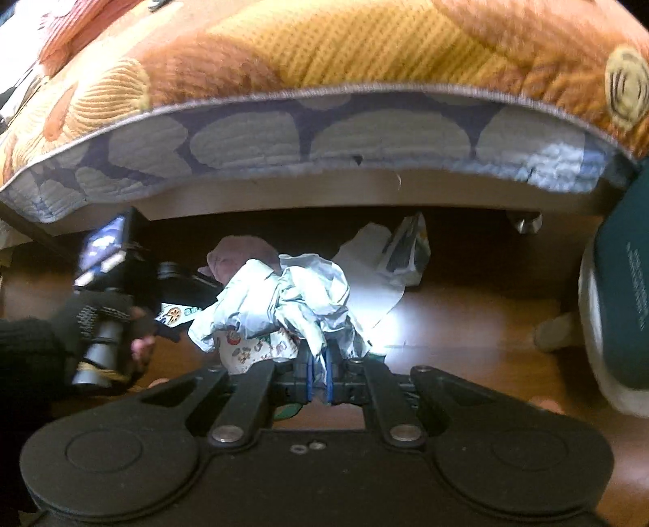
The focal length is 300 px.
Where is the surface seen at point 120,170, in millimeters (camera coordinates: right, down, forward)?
(-211, -112, 253)

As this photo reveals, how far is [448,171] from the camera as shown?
0.229 metres

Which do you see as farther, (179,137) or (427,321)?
(427,321)

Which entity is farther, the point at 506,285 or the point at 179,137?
the point at 506,285

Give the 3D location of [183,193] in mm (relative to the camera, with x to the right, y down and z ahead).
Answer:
(-154, -92, 306)

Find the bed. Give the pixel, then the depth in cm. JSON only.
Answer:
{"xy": [325, 194], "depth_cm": 29.6}

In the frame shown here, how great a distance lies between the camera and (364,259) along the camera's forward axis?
0.464 metres

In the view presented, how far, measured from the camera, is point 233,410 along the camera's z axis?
6.6cm

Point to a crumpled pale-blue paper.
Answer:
(292, 300)

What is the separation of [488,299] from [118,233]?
1.565ft

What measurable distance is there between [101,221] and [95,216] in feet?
0.056

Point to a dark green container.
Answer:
(624,284)

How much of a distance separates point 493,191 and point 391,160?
10.9 cm

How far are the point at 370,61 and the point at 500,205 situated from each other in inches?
8.04

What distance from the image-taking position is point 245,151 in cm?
23.2

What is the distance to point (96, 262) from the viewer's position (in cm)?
22.4

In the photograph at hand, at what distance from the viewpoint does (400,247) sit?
416 millimetres

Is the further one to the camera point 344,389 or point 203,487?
point 344,389

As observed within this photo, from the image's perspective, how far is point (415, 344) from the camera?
41.0 cm

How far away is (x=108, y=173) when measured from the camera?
0.257 m
